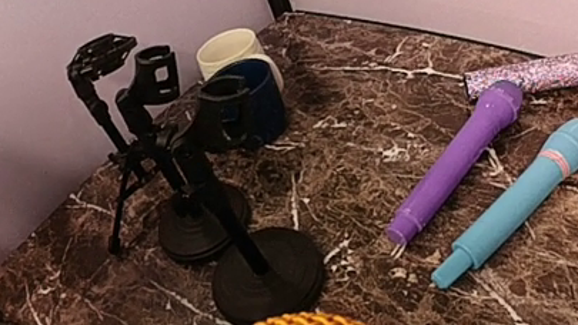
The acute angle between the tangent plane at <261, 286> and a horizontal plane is 4°.
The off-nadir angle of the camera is 49°.
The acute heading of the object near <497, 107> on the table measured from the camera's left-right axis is 41°.
